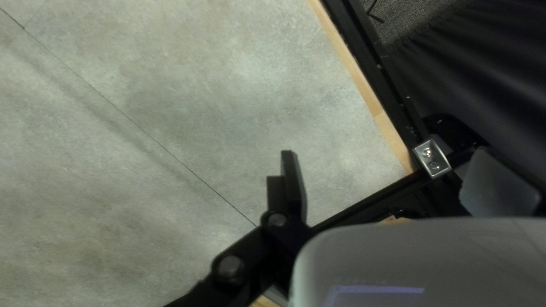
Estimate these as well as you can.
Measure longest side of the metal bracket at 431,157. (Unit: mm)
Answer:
34 mm
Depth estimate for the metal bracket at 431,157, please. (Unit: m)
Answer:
0.282 m
